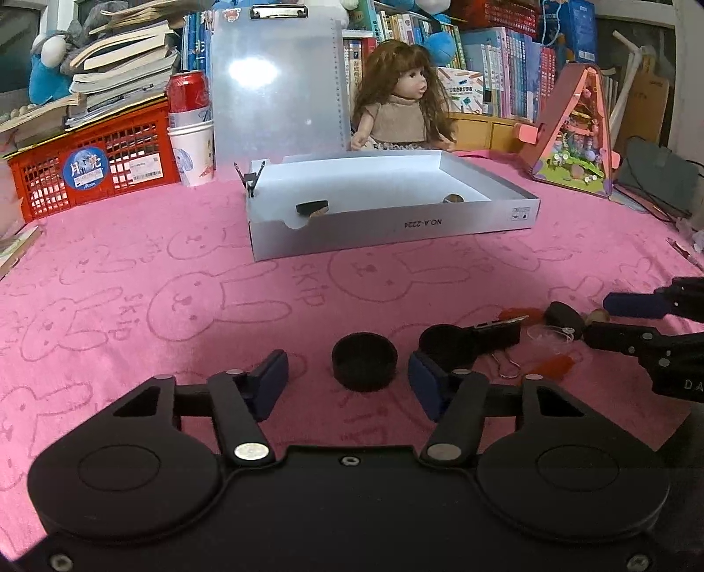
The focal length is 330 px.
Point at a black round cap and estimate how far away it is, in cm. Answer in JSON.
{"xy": [364, 361], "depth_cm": 16.1}
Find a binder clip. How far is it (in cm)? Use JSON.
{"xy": [497, 332], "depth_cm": 17.3}
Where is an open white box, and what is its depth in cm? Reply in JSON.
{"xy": [374, 229], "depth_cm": 27.0}
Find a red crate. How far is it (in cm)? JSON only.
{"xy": [97, 167], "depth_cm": 42.6}
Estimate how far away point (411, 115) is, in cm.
49.7
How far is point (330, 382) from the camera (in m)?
0.163
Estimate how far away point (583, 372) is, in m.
0.159
